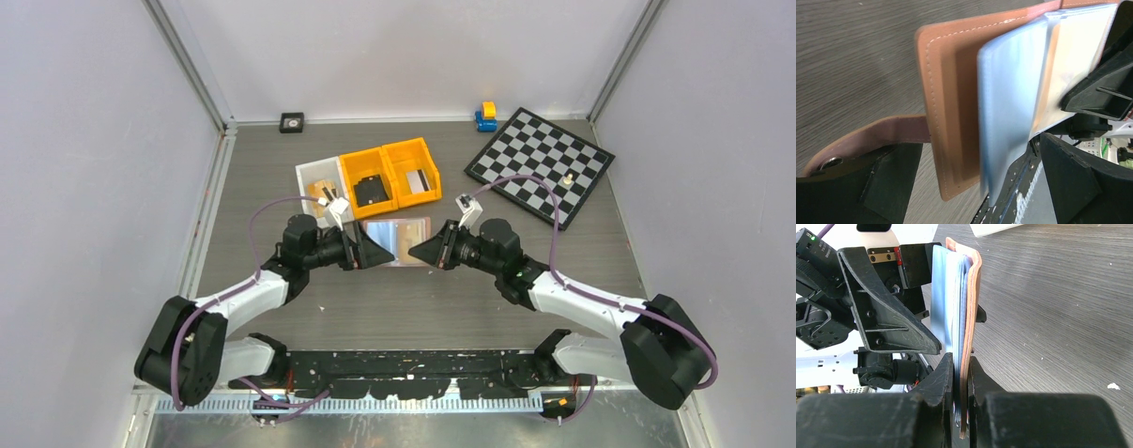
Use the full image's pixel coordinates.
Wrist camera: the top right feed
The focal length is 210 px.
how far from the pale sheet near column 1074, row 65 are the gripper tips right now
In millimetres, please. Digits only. 82
